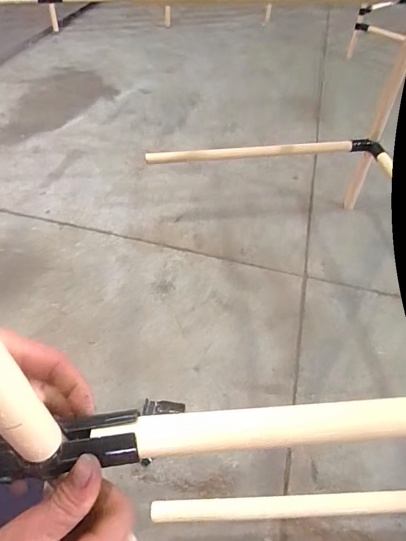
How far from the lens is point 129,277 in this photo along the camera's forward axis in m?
1.007

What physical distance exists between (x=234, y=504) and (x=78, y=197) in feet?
3.211

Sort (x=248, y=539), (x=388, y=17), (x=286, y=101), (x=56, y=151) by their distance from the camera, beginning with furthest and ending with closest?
(x=388, y=17) → (x=286, y=101) → (x=56, y=151) → (x=248, y=539)

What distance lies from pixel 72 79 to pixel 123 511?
2009 mm

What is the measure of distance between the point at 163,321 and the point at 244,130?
1.076 metres

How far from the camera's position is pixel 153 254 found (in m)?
1.067

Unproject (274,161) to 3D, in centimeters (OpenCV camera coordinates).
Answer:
(26.1, -39.8, 140.1)

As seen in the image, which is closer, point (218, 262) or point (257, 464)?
point (257, 464)

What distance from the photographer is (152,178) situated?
4.277 ft

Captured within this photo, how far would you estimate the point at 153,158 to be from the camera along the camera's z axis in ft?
3.293

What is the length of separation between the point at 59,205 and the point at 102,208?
0.132 metres

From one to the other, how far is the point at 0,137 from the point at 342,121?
1.443 m

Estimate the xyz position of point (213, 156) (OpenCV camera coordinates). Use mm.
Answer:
(27, -309, 1046)

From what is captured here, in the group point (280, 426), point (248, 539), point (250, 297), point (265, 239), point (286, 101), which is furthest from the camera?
point (286, 101)

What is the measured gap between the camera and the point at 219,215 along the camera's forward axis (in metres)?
1.201

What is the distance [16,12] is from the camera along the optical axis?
213.1cm

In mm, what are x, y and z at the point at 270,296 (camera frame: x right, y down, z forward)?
(175, 67, 1001)

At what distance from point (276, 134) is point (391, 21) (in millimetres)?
1339

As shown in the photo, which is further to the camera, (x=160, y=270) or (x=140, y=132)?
(x=140, y=132)

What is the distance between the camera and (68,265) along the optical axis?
102.9 cm

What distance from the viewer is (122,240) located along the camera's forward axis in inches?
43.39

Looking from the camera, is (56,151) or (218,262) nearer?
(218,262)

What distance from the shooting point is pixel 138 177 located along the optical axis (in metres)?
1.316
